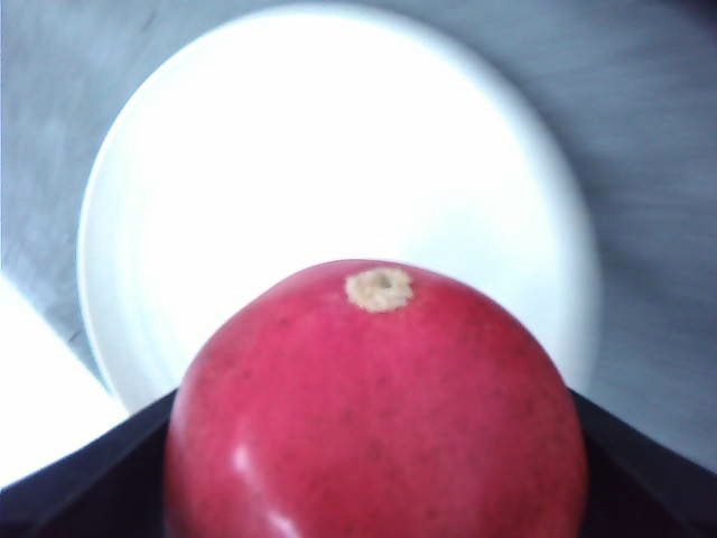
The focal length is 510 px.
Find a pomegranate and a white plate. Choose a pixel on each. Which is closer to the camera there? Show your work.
Pomegranate: pixel (375, 416), depth ≈ 6.5 cm
White plate: pixel (337, 147), depth ≈ 20.3 cm
Comparison: 6.5 < 20.3
Closer: pomegranate
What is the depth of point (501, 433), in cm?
6.7
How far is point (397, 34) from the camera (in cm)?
17.7
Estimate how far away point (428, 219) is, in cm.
19.6
